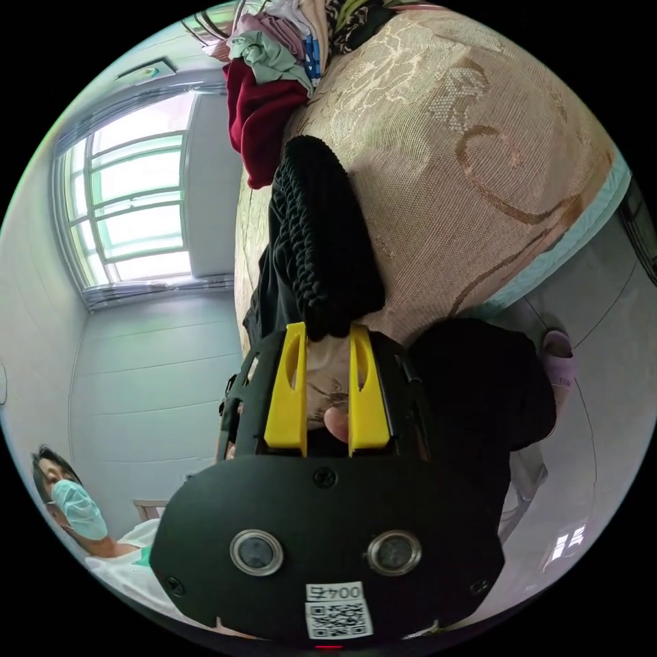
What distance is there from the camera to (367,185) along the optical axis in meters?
0.17

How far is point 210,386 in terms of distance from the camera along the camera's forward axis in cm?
266.5

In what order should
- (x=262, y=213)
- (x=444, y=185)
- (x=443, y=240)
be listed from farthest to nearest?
(x=262, y=213)
(x=443, y=240)
(x=444, y=185)

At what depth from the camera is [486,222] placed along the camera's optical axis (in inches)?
4.94

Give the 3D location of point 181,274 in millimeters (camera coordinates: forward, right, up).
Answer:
(2913, -2883, 1182)

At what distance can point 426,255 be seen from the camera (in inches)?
6.59

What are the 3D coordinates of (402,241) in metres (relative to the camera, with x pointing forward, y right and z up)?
(0.169, 0.071, 0.093)

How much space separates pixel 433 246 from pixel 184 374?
3.56 meters

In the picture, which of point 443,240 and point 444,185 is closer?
point 444,185

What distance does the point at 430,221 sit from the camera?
5.65 inches

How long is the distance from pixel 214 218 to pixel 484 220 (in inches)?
130.02

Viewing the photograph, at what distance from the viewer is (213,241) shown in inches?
101.01

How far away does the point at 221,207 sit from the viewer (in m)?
2.16

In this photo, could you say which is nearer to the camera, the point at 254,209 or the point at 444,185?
the point at 444,185

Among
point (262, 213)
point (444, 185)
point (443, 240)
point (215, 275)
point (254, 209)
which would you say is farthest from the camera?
point (215, 275)

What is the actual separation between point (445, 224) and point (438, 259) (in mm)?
37

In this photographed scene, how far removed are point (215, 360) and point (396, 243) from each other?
11.174ft

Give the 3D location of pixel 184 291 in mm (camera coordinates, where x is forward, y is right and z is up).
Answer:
(3013, -2847, 846)

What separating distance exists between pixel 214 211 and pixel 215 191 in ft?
1.04

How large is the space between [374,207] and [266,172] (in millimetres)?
506

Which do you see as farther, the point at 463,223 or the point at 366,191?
the point at 366,191

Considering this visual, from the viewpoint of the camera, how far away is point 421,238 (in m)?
0.16

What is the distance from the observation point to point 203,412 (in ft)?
8.04
